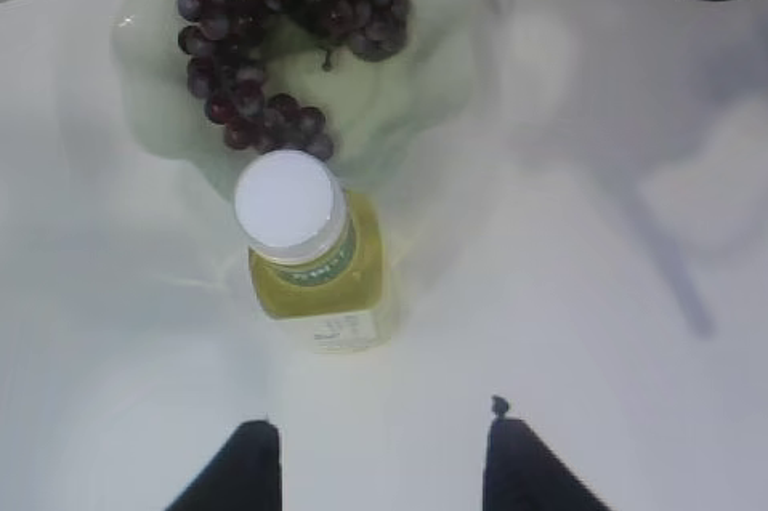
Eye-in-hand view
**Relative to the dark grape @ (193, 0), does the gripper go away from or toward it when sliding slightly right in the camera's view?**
away from

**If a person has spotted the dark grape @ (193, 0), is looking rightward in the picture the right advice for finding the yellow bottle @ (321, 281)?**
yes

